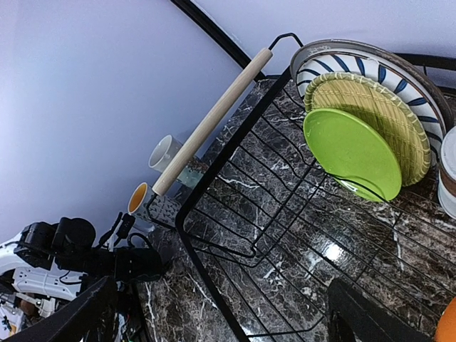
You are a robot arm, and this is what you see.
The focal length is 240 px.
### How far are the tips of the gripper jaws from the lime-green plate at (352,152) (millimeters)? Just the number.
252

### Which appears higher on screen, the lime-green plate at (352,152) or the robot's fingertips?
the lime-green plate at (352,152)

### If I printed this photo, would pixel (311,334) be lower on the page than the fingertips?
yes

